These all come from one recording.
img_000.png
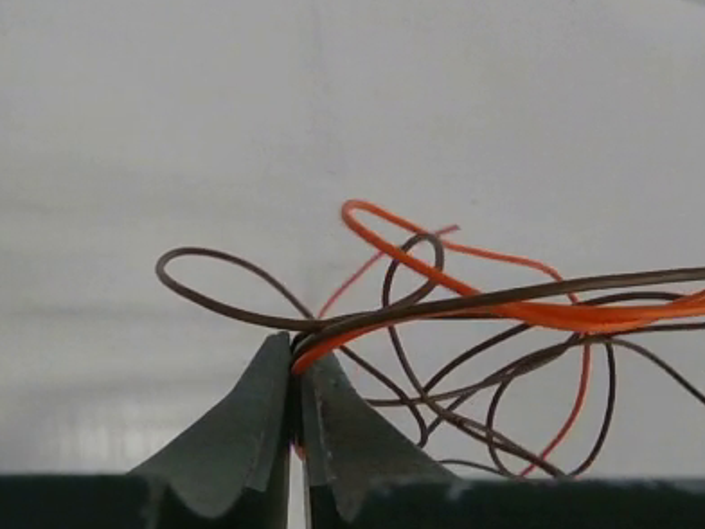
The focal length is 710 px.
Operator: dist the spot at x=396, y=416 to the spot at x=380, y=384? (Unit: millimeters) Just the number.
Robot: 15
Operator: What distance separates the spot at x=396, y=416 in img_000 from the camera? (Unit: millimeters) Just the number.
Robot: 297
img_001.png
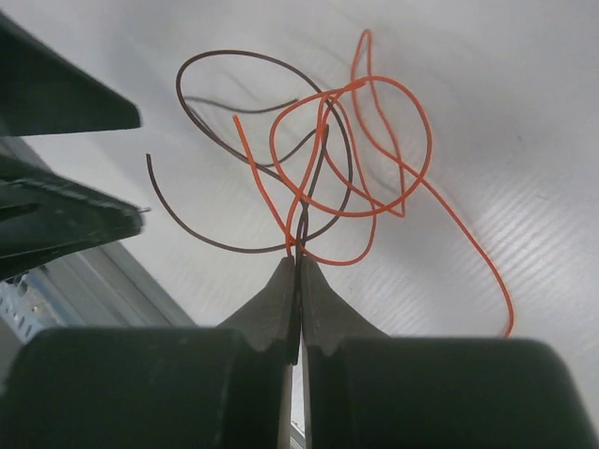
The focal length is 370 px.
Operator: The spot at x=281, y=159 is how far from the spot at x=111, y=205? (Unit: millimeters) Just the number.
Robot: 116
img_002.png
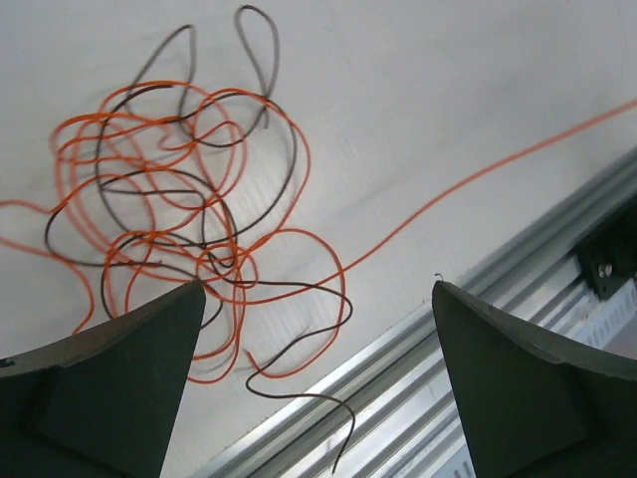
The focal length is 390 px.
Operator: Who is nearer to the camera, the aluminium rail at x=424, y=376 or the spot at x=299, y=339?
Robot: spot at x=299, y=339
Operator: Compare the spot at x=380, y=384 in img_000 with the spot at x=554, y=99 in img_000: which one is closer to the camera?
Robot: spot at x=380, y=384 in img_000
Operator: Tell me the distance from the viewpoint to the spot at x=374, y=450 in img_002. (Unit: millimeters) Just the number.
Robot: 299
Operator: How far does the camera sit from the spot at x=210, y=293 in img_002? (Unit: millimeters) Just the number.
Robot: 251
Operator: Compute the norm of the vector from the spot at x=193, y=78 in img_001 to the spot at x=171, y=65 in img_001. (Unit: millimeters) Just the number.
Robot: 20
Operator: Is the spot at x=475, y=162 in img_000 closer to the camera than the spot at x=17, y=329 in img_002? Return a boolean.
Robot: False
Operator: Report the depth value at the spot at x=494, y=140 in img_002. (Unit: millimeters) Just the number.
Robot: 357
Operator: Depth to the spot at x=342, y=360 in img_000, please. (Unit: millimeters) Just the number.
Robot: 291
